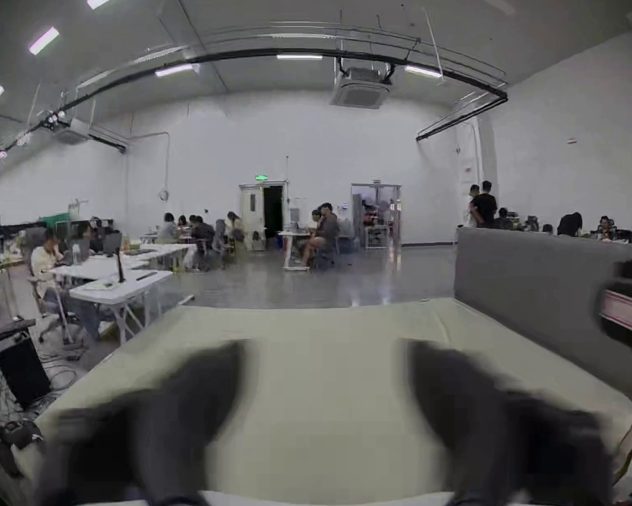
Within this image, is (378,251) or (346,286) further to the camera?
(378,251)

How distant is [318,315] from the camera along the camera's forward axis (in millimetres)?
1384

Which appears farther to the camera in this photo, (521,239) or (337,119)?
(337,119)

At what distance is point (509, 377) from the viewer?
0.59 meters

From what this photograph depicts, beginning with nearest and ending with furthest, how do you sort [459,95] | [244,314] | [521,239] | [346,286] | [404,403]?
[404,403] < [521,239] < [244,314] < [346,286] < [459,95]

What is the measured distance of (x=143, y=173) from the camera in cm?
639.1

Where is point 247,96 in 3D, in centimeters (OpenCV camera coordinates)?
(-231.0, -510.6, 637.2)

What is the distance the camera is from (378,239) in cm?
752.4

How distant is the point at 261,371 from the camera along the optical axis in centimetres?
83.3

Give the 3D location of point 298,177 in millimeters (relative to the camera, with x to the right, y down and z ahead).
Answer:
(-559, -2319, 6926)

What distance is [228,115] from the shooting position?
6.42 meters

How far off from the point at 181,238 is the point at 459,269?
15.711 feet

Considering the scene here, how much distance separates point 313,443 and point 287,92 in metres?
8.36

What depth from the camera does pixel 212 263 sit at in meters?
4.73

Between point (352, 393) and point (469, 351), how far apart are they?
55.7cm

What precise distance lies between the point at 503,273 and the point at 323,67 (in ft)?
22.52

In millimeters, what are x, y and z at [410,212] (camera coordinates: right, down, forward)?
(3161, -1345, 7382)

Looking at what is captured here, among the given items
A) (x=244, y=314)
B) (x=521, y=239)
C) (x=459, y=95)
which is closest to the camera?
(x=521, y=239)

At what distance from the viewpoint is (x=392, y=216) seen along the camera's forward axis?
24.406ft

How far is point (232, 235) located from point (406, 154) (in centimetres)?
608.1

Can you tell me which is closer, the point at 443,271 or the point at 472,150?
the point at 443,271

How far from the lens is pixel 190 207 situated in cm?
673.7

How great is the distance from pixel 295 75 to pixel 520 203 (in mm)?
7844
